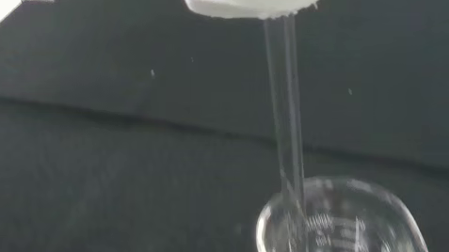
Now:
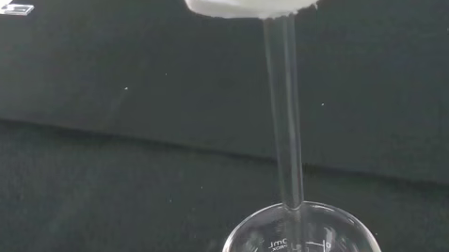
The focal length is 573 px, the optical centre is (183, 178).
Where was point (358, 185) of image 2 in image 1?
[386, 171]
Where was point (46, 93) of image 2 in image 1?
[72, 77]
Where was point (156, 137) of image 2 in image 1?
[182, 122]
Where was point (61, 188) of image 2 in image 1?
[88, 170]
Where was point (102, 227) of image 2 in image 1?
[128, 208]
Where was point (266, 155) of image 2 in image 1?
[293, 141]
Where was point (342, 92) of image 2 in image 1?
[370, 79]
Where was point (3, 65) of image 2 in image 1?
[29, 49]
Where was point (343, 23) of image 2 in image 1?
[370, 12]
